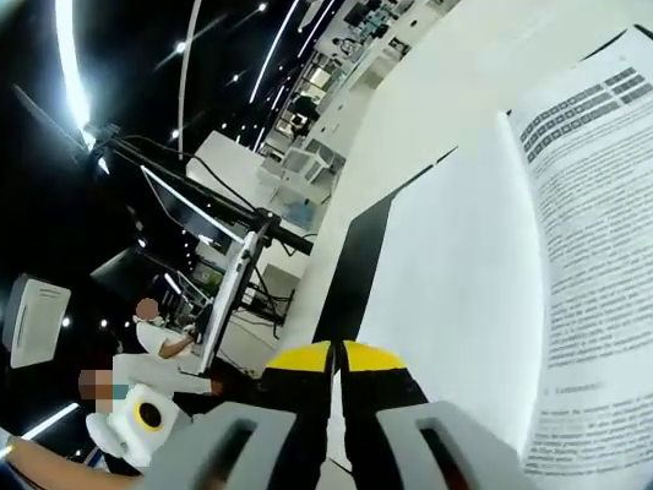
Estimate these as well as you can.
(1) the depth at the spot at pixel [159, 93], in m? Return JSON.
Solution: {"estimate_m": 2.347}
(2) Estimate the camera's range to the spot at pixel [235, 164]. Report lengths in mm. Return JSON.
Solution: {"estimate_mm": 4245}
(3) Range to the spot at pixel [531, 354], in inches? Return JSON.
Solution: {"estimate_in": 3.5}
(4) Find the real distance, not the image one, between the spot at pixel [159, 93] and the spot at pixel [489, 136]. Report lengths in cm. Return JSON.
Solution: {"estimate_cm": 360.6}
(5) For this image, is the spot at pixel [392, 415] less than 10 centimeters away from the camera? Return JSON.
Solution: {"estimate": true}
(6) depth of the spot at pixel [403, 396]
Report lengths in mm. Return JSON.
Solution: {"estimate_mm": 68}
